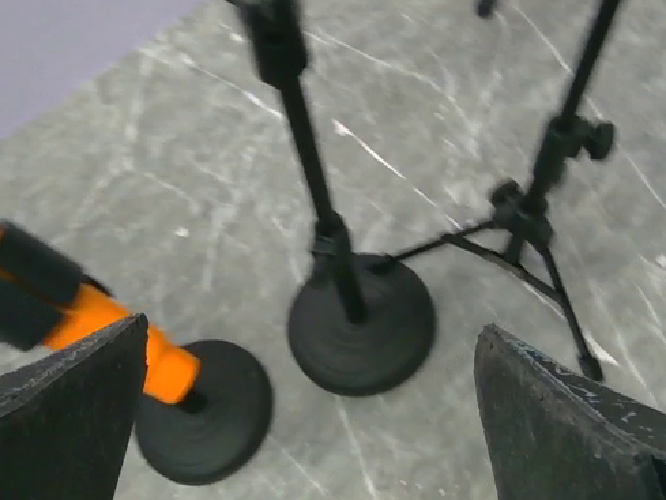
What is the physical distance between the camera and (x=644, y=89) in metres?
0.512

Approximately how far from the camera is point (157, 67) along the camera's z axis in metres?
0.666

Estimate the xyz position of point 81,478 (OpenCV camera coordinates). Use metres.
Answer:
(-0.048, 0.043, 0.110)

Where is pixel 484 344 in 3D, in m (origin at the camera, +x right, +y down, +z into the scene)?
(0.036, 0.022, 0.139)

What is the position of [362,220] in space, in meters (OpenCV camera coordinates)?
(0.026, -0.025, 0.508)

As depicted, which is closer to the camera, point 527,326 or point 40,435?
point 40,435

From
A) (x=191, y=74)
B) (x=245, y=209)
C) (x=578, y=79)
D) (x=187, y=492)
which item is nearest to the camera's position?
(x=578, y=79)

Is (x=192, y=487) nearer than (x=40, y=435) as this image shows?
No

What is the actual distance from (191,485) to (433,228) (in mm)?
274

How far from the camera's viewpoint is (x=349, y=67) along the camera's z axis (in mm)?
602

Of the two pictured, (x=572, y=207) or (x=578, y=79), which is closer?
(x=578, y=79)

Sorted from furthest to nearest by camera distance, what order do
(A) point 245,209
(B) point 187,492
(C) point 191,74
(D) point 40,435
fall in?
1. (C) point 191,74
2. (A) point 245,209
3. (B) point 187,492
4. (D) point 40,435

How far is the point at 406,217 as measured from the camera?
50.0 cm

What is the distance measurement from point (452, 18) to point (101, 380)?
579mm

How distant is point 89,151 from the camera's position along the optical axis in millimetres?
623

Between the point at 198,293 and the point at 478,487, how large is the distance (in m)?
0.273

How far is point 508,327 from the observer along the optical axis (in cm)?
43.5

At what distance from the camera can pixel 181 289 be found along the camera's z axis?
512mm

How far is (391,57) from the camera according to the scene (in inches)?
23.50

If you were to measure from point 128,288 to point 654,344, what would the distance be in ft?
1.396

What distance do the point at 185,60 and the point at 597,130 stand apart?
49.0 centimetres

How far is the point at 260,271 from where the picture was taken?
1.653 feet

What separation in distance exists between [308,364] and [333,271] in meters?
0.119
